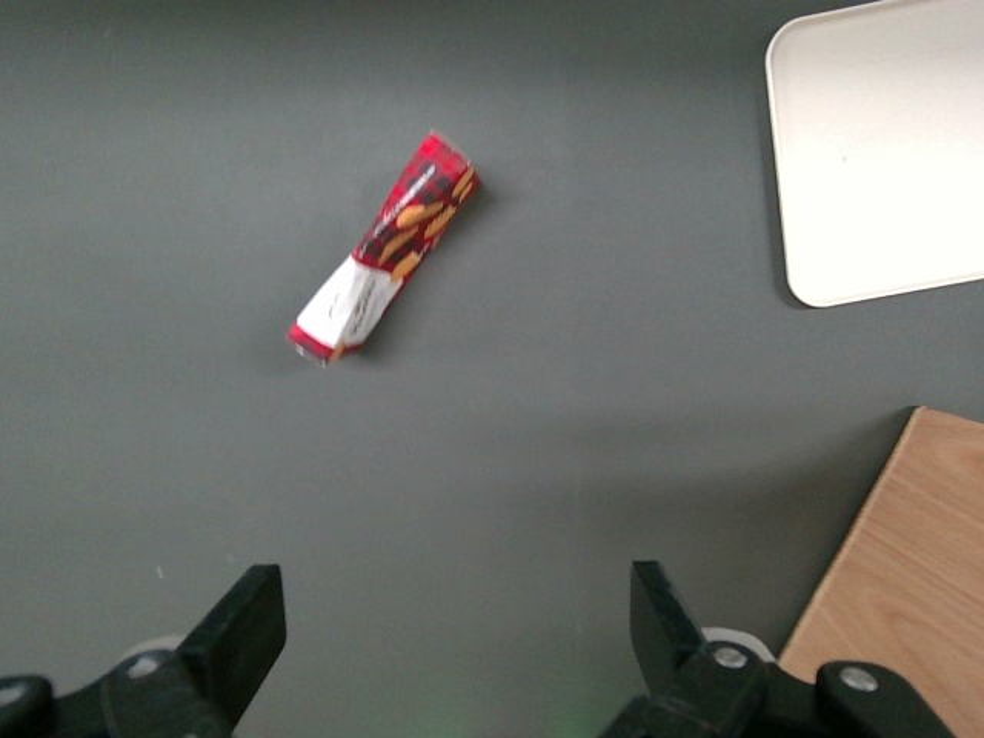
To point the jaws dead-on at the red cookie box @ [386, 248], how much should they move horizontally and vertically in the gripper's own frame?
(A) right by 78 mm / down by 103 mm (B) right by 78 mm / up by 103 mm (C) left by 78 mm / up by 103 mm (D) left by 78 mm / down by 103 mm
C
How far in front of the tool tip does the red cookie box @ [386, 248] sit along the tool axis, ignoring sideways offset?
(A) 508 mm (B) 360 mm
B
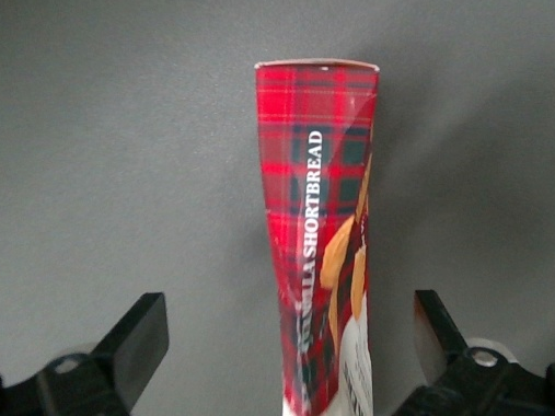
To point the jaws dead-on at the box @ [315, 208], how much should they move horizontally and vertically in the gripper's own frame?
(A) right by 11 mm / down by 41 mm (B) right by 11 mm / up by 41 mm
B
